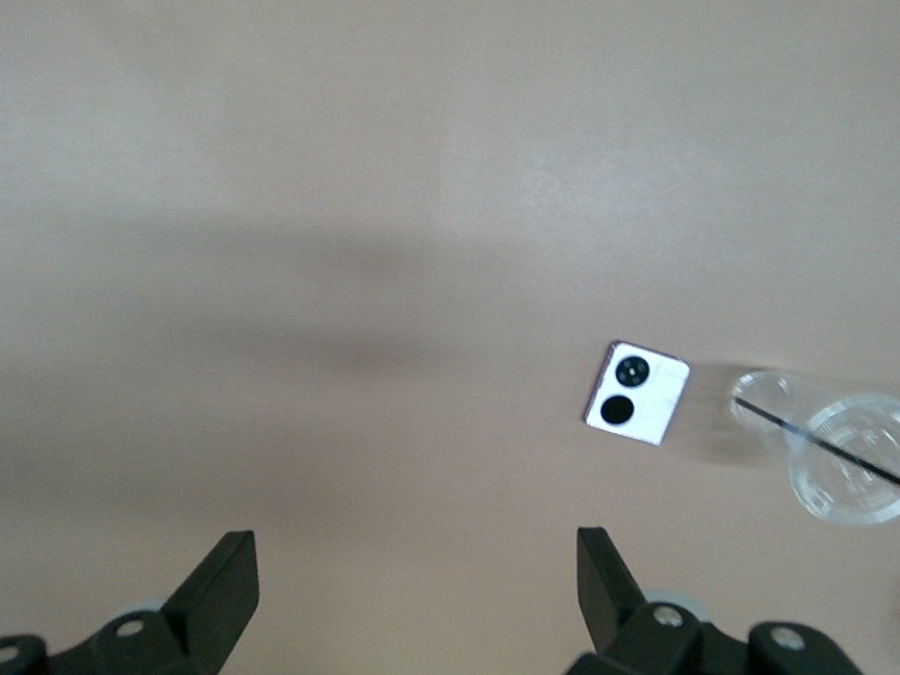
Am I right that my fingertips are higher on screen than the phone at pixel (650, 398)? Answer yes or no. No.
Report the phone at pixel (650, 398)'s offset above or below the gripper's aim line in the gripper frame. You'd move 3.7cm down.
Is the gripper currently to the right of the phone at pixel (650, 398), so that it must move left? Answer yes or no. no
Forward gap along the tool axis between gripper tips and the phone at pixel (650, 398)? It's 34.7cm.
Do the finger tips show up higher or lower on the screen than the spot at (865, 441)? The finger tips are lower in the photo.
